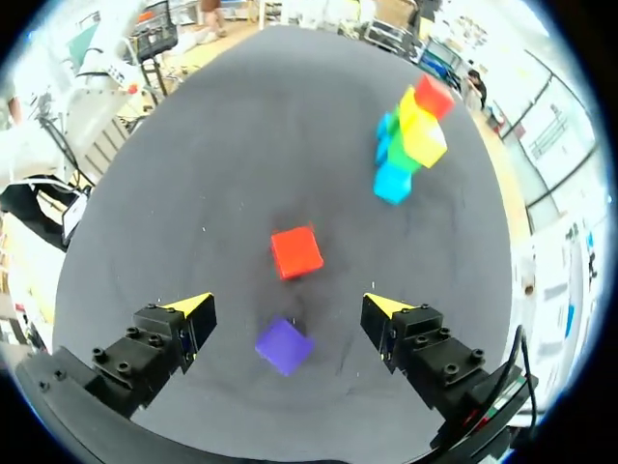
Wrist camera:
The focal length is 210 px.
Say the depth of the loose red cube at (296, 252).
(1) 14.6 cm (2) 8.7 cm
(1) 14.6 cm
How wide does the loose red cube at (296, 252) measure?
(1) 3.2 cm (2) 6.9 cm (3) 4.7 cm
(1) 3.2 cm
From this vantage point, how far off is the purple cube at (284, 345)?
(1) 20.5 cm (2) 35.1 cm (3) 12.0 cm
(3) 12.0 cm
